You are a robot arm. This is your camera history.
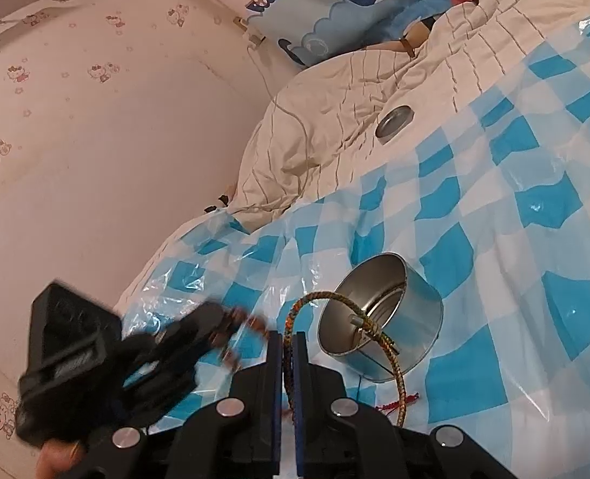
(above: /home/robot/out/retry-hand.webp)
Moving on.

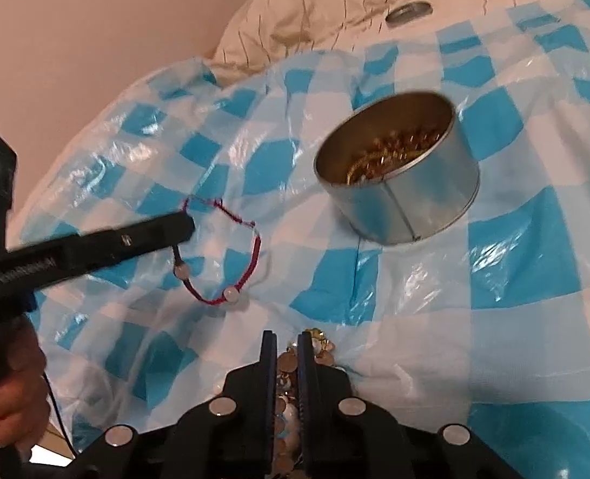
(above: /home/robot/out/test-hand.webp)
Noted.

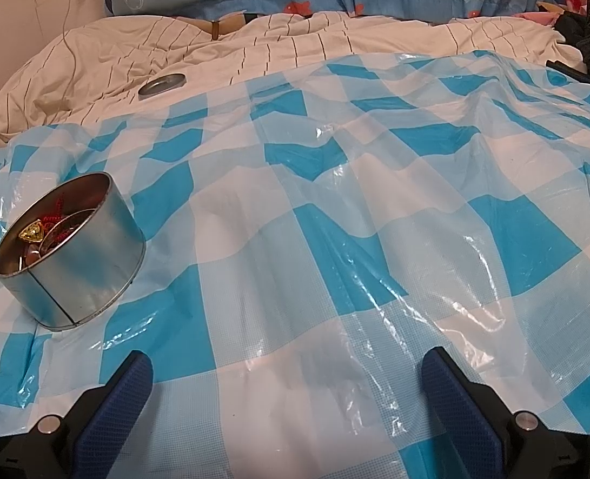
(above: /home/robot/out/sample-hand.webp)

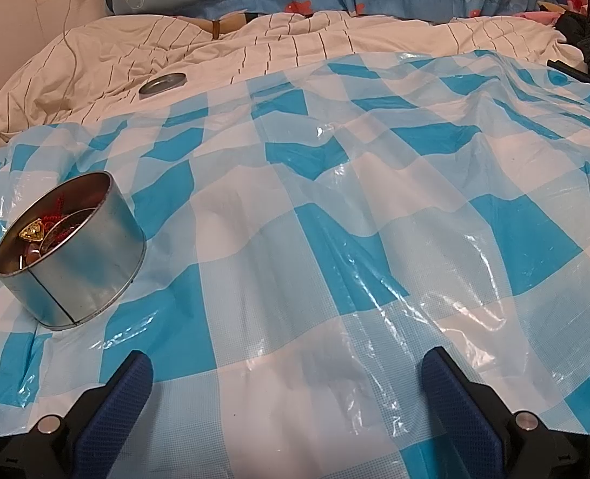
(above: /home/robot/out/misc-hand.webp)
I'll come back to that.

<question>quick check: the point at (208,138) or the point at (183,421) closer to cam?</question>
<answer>The point at (183,421) is closer to the camera.</answer>
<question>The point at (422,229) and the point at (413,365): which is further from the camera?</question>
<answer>The point at (422,229) is the more distant one.</answer>
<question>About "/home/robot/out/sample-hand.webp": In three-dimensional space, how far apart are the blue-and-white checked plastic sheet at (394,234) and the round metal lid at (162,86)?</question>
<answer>It's about 60.2 centimeters.</answer>
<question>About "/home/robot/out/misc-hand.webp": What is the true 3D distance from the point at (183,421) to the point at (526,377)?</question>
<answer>I get 13.5 centimeters.</answer>
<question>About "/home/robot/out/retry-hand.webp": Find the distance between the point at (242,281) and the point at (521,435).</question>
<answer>Roughly 51.1 centimeters.</answer>
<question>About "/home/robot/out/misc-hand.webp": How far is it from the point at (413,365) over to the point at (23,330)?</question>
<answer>Estimated: 22.5 centimeters.</answer>
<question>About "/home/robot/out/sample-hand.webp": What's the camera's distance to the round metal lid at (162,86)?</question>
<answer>It's roughly 57.0 centimeters from the lens.</answer>
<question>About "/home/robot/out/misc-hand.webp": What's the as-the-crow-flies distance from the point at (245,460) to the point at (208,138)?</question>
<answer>I'd say 26.9 centimeters.</answer>
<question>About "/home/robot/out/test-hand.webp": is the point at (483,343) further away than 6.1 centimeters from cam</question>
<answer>yes</answer>
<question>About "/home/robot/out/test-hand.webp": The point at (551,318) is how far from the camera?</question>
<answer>Roughly 10.5 centimeters from the viewpoint.</answer>
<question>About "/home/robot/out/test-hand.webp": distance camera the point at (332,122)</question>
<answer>Estimated at 28.5 centimeters.</answer>
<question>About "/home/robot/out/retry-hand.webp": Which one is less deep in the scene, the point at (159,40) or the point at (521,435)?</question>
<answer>That would be the point at (521,435).</answer>
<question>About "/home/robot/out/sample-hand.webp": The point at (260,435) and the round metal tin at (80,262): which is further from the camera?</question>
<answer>It's the round metal tin at (80,262).</answer>
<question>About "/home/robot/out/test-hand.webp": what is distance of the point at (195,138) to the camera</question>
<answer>46.7 centimeters.</answer>
